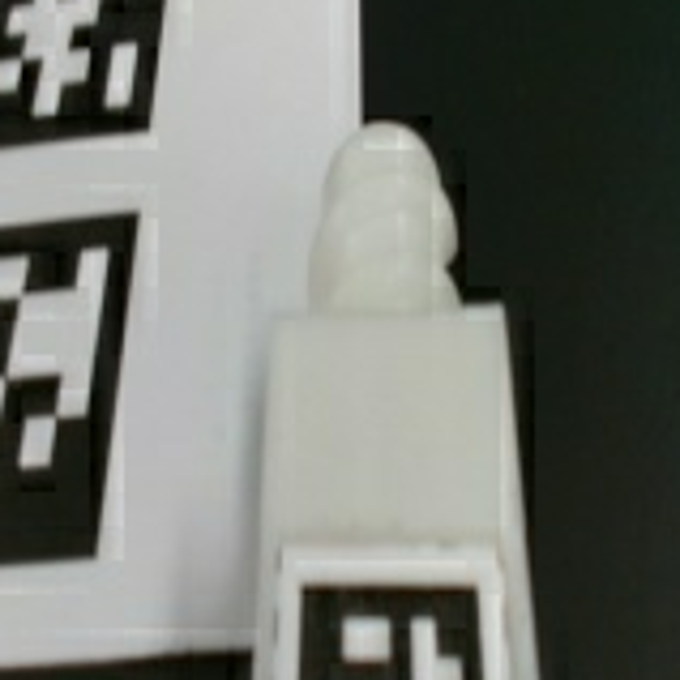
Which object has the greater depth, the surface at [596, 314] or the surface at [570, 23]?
the surface at [570, 23]
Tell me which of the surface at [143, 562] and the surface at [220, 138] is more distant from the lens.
the surface at [220, 138]
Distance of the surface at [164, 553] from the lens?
about 4.7 inches
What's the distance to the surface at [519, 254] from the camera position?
about 5.4 inches
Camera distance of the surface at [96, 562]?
about 4.8 inches
